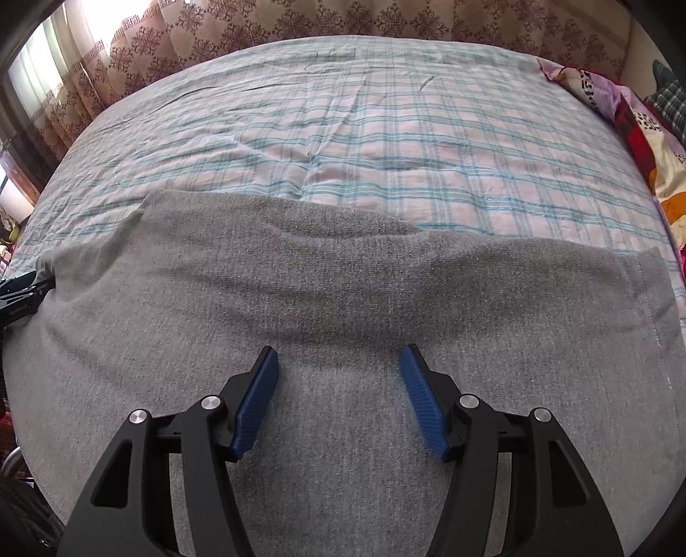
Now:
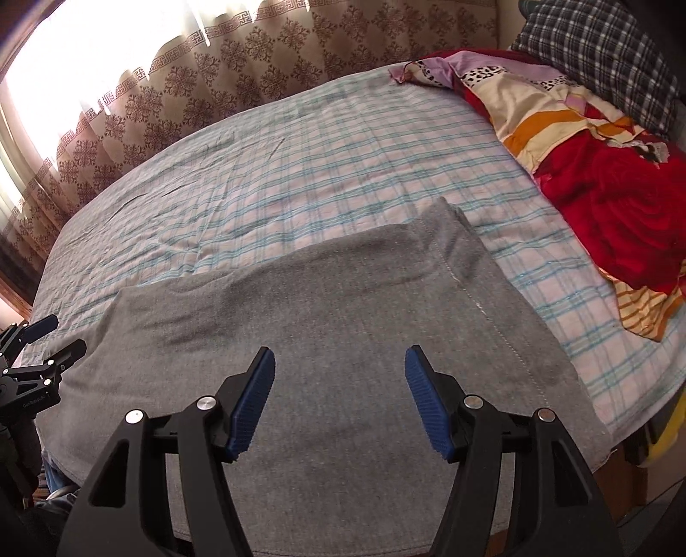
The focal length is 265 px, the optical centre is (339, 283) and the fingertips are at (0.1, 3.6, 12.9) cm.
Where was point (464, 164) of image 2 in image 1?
[635, 207]
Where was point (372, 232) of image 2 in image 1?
[602, 254]
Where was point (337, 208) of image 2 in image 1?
[537, 192]
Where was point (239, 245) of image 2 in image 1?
[395, 183]
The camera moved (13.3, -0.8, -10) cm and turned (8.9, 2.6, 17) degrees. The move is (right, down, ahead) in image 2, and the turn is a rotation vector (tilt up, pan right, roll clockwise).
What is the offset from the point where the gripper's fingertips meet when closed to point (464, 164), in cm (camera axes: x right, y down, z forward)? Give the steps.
In image 1: (635, 207)
Lens distortion: too large to triangulate
Depth ≈ 26.7 cm
Right of the camera ≈ 14.8 cm
Down from the camera ≈ -14.2 cm
Offset = (right, down, depth) − fingertips = (14.8, -14.2, 26.7) − (0.1, 3.6, 12.9) = (14.7, -17.8, 13.8) cm
Between the fingers? no
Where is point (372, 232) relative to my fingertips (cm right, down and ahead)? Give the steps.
In image 1: (602, 254)
Lens distortion: too large to triangulate
Depth ≈ 22.1 cm
Right of the camera = (x − centre x) × depth / focal length = (372 − 339) × 22.1 / 265 = 2.8 cm
Down from the camera = (y − centre y) × depth / focal length = (232 − 283) × 22.1 / 265 = -4.3 cm
Offset = (right, down, depth) − fingertips = (2.8, -4.3, 22.1) − (0.1, 3.6, 12.9) = (2.7, -7.9, 9.2) cm
Between the fingers? no
